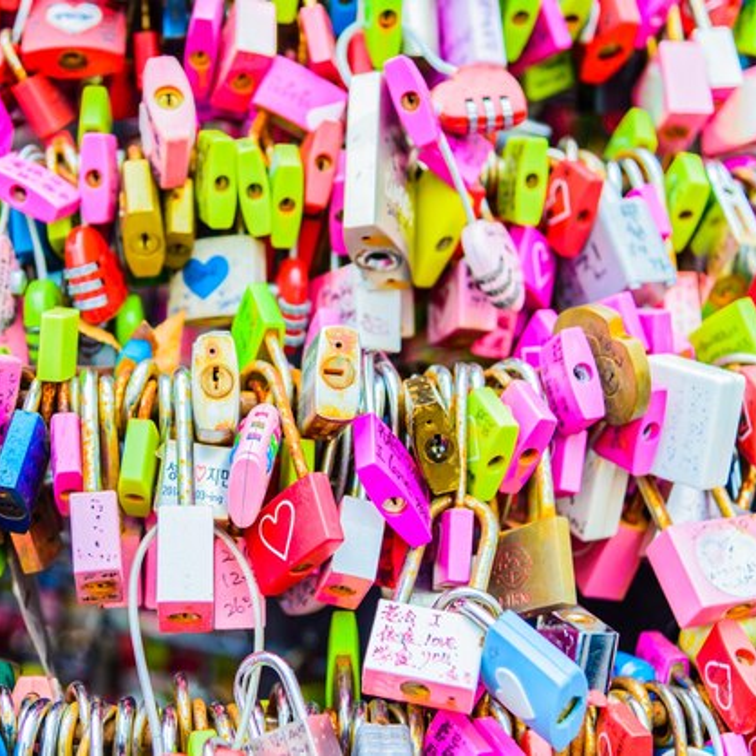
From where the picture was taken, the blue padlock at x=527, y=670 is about 50.4 centimetres away.
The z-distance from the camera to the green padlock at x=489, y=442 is 54.8 centimetres.
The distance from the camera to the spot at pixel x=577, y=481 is 58.6 centimetres.
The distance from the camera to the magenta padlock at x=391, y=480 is 54.0 centimetres.
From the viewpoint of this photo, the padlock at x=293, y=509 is 54.0 centimetres away.
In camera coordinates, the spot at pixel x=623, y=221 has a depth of 63.4 centimetres.
